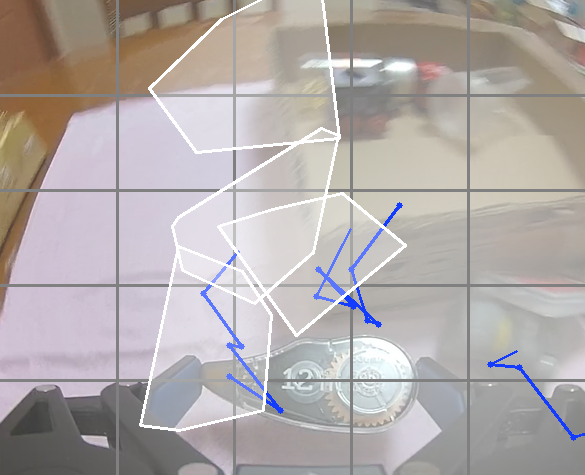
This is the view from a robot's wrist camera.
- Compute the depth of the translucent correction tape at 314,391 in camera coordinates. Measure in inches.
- Roughly 5.0 in.
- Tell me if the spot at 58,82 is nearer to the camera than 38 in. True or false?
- True.
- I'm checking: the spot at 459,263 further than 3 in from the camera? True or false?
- True.
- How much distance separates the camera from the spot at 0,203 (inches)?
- Roughly 9.6 in.
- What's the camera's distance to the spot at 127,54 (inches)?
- Roughly 17.7 in.
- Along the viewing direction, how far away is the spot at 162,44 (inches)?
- Roughly 18.0 in.
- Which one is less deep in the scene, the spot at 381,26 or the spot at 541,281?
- The spot at 541,281.
